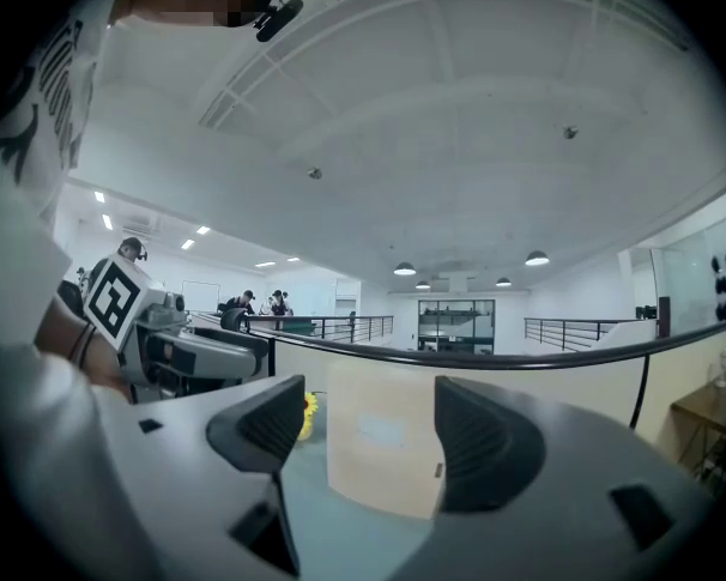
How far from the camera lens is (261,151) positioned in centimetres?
218.1

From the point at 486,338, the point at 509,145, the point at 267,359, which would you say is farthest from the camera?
the point at 486,338

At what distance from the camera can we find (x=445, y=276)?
6.180 meters

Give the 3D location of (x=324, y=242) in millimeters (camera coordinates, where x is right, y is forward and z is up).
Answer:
(-862, 3843, 1056)

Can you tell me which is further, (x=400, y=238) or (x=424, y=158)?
(x=400, y=238)

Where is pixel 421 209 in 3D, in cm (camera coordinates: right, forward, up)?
(128.7, 366.5, 181.2)

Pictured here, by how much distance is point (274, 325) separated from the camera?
2.950 m

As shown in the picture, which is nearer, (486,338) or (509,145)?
(509,145)

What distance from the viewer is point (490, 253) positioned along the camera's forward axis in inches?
198.04

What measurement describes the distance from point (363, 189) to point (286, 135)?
5.492 feet

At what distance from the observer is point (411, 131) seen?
6.293 feet

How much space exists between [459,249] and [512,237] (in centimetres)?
161.2

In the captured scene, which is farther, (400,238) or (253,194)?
(400,238)

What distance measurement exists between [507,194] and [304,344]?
13.977 ft

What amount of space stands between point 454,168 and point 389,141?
3.961ft

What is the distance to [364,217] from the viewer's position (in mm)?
4101

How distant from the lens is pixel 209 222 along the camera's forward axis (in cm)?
188.1

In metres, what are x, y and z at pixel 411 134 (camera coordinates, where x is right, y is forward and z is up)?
(0.665, 1.974, 2.176)

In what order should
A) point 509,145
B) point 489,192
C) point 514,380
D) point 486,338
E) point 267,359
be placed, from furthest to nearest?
point 486,338 > point 489,192 > point 509,145 > point 267,359 > point 514,380

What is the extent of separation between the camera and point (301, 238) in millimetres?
3339

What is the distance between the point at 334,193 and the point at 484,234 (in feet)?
13.091

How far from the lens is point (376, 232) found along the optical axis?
15.598 feet

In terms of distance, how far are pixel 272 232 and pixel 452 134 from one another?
124.61 inches
